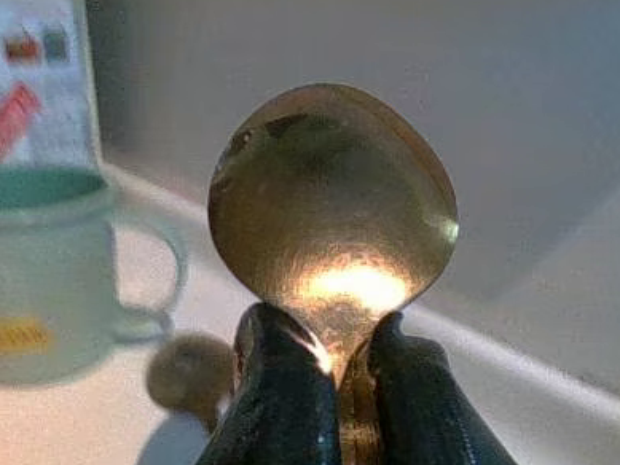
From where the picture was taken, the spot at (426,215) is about 10.9 centimetres away.
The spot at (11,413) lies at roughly 25.1 centimetres from the camera.
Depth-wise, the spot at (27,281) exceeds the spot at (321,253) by 14.7 centimetres.
